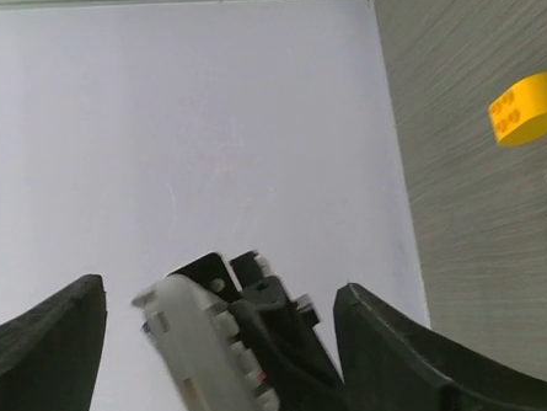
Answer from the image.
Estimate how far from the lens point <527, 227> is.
Depth: 19.0 inches.
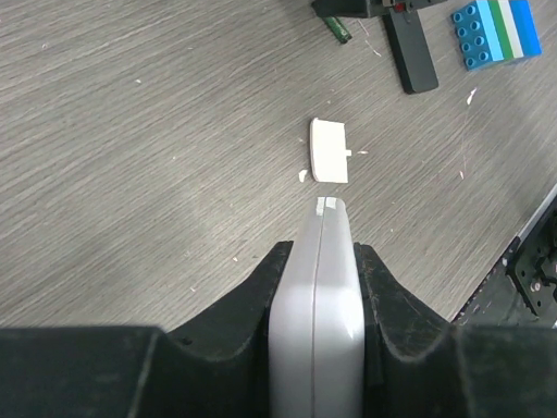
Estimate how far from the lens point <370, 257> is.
Depth: 4.9 inches.
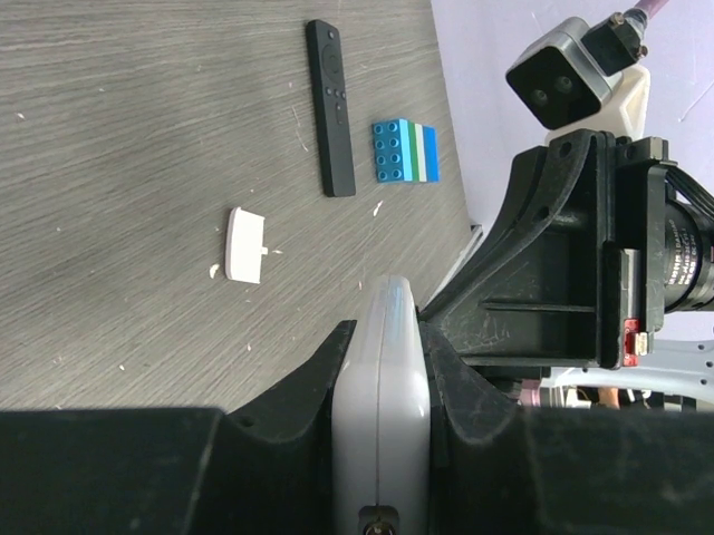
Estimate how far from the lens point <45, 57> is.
Depth: 9.4 inches.
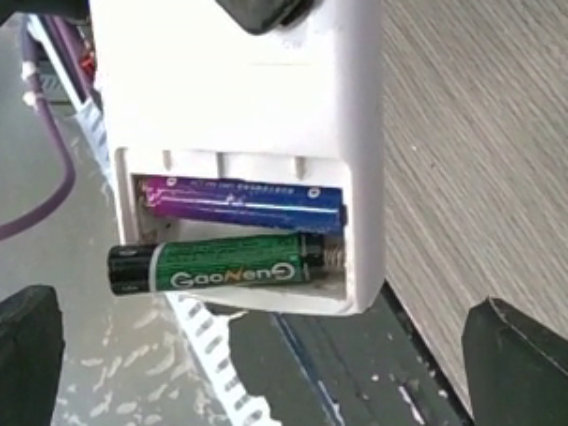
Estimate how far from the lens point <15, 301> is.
Depth: 5.1 inches.
